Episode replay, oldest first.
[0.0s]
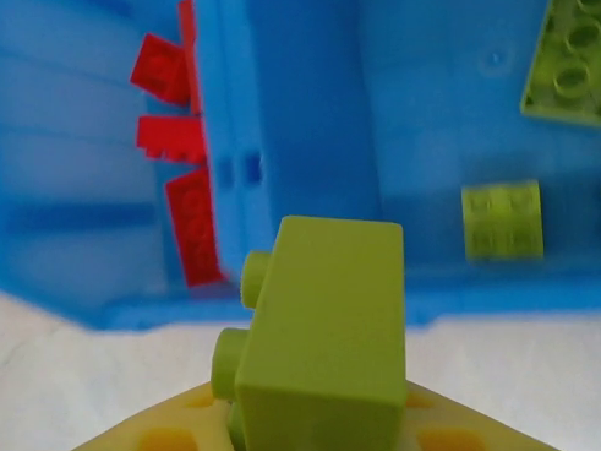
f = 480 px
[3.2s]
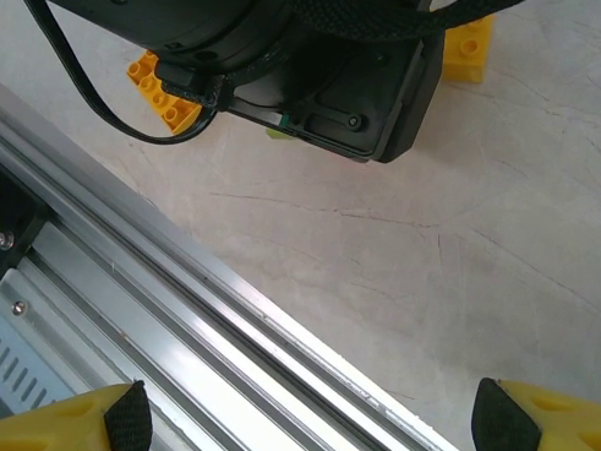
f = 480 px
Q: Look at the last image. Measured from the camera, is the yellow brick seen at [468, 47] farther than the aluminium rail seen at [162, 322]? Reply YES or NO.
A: NO.
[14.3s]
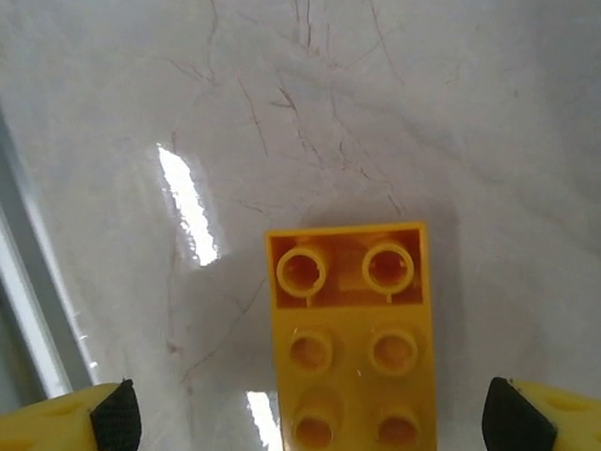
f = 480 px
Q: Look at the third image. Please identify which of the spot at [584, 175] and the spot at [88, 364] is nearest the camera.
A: The spot at [584, 175].
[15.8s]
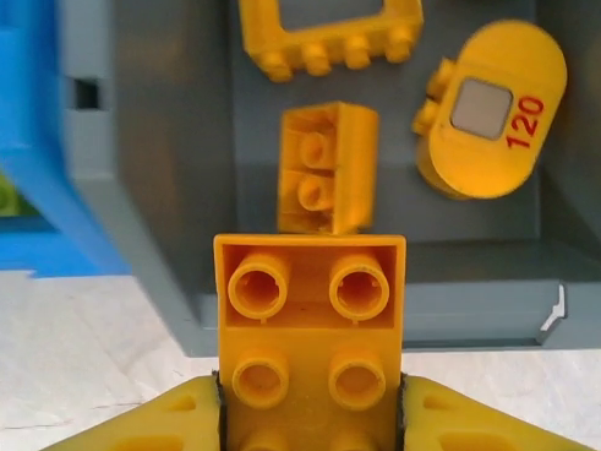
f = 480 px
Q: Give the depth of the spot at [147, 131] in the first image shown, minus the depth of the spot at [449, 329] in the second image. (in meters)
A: 0.039 meters.
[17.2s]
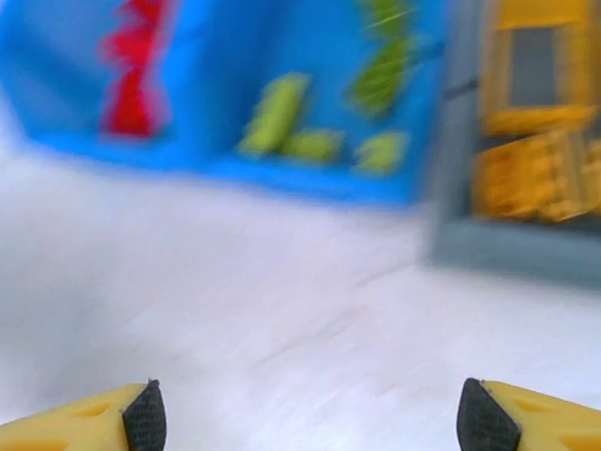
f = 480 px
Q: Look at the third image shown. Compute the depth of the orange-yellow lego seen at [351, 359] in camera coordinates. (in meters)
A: 0.094 meters.
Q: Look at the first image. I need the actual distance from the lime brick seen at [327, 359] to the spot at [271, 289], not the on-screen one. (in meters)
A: 0.013 meters.
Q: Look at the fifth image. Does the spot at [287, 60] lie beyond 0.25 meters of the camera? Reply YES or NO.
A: YES.
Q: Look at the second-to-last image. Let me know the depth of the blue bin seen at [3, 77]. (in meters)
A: 0.102 meters.
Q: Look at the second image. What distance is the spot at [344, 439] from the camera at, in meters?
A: 0.245 meters.
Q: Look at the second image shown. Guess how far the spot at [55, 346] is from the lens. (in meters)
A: 0.313 meters.
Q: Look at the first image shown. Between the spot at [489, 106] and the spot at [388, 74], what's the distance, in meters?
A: 0.053 meters.
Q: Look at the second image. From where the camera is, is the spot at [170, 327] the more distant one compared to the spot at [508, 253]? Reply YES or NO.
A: YES.
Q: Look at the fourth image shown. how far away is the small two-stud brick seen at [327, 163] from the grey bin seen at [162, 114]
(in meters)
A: 0.072 meters.
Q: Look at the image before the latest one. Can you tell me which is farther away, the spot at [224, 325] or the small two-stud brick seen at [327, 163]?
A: The small two-stud brick seen at [327, 163].
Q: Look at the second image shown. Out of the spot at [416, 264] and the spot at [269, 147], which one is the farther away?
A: The spot at [269, 147].
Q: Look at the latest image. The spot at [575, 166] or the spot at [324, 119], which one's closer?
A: The spot at [575, 166].
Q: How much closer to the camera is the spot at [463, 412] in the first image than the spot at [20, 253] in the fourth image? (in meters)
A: 0.086 meters.
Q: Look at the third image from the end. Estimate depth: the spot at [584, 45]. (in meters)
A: 0.098 meters.
